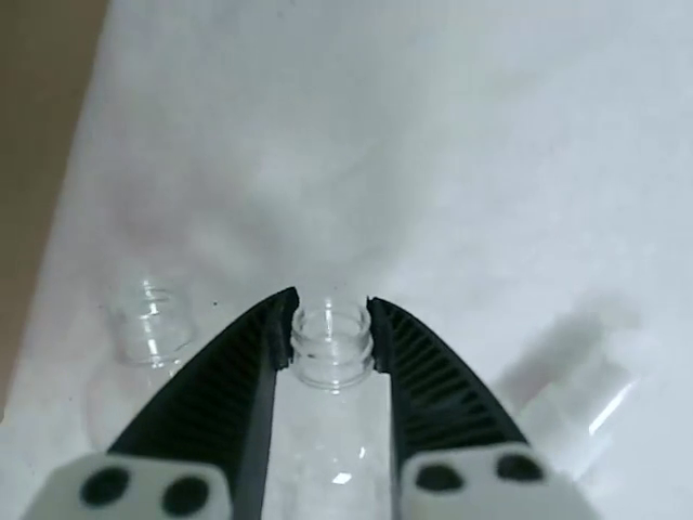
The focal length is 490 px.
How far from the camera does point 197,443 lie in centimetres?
8.6

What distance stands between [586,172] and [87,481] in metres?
0.129

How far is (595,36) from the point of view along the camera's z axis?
116mm

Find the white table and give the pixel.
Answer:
(433,131)

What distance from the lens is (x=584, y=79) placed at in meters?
0.120

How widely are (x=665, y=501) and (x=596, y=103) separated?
0.150 meters

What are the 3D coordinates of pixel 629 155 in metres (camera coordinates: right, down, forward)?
(0.071, -0.027, 0.127)

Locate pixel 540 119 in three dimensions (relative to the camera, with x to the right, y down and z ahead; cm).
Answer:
(4.7, -3.6, 12.5)

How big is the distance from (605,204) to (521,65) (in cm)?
4.4

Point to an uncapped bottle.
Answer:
(330, 364)

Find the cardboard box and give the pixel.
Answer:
(39,131)

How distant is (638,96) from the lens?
12.1 cm

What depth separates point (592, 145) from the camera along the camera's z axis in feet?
0.415

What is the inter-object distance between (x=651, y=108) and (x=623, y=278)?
48 millimetres

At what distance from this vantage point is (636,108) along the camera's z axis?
122 mm

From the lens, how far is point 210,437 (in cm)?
8.8

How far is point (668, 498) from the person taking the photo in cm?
17.9
